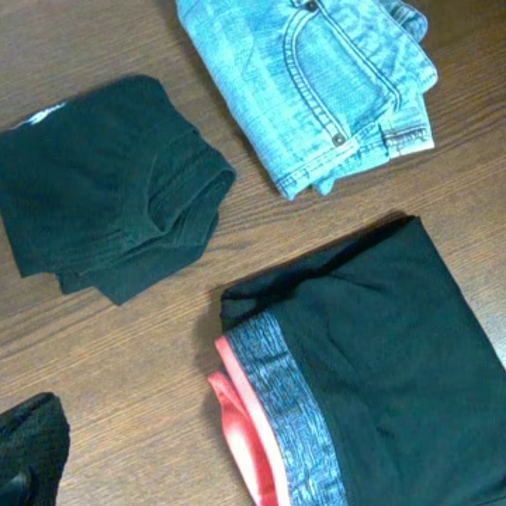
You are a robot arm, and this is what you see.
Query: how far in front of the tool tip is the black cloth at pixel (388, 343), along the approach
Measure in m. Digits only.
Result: 0.207
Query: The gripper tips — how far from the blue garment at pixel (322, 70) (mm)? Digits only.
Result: 311
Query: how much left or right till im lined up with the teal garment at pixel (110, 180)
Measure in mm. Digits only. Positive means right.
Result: -129
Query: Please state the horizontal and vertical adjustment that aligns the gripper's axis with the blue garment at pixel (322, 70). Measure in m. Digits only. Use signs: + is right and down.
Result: (0.029, -0.052)
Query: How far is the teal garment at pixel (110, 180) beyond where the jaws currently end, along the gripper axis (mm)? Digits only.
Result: 255
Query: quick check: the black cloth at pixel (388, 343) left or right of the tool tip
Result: right
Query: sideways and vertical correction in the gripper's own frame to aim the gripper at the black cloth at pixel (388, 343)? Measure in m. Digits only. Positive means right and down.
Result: (0.077, 0.131)
